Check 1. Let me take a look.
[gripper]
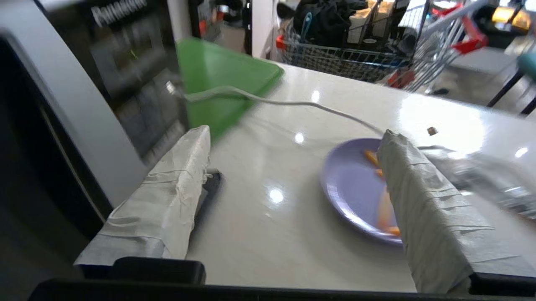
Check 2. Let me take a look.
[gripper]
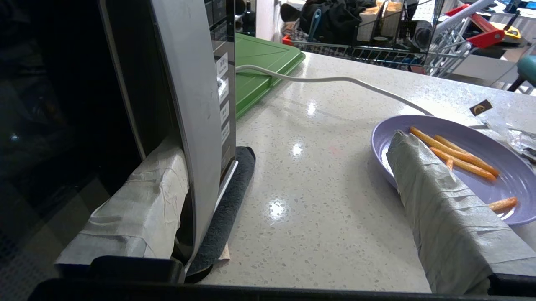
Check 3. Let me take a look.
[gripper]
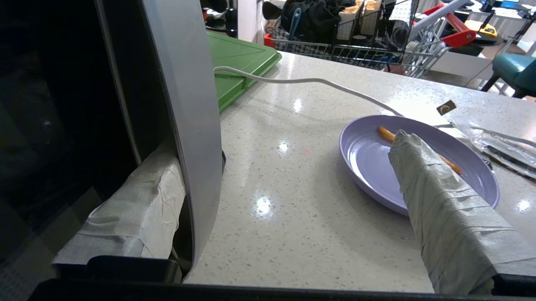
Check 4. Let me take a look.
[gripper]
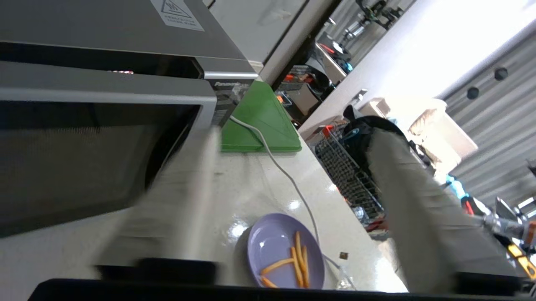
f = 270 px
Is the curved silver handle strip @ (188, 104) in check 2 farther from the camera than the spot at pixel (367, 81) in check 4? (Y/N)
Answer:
N
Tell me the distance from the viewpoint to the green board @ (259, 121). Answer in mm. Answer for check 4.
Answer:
786 mm
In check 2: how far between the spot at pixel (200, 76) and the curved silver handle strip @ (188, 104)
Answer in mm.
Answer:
16 mm
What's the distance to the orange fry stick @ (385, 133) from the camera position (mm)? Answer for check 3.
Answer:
404 mm
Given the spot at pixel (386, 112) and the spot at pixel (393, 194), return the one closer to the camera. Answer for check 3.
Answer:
the spot at pixel (393, 194)
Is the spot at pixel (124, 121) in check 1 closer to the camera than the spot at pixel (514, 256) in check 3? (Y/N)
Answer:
N
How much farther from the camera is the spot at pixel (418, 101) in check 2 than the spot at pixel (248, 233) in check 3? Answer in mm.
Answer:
224 mm
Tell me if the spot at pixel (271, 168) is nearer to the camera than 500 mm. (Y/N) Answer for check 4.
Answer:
N
